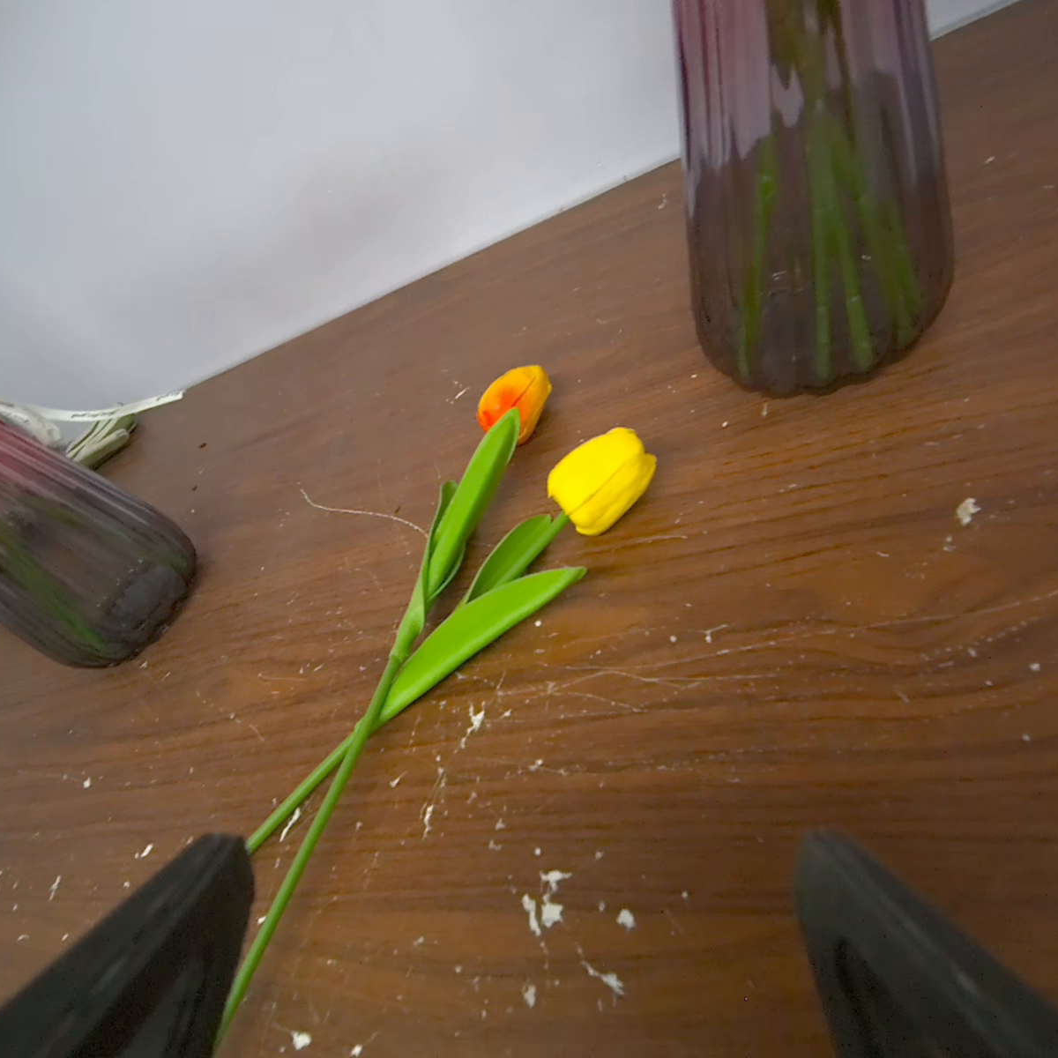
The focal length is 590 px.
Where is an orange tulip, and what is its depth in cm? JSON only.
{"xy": [512, 403], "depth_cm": 32.3}
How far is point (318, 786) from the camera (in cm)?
25.5
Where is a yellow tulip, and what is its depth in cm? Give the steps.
Position in the image: (601, 482)
Endpoints: (563, 512), (643, 446)
Apparent size = sqrt((643 - 563)**2 + (512 - 446)**2) = 104 px
Real size ~ 4.3 cm
Distance from the camera = focal length * real size / apparent size = 590 * 4.3 / 104 = 24.4 cm
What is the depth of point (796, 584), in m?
0.21
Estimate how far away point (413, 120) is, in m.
0.48
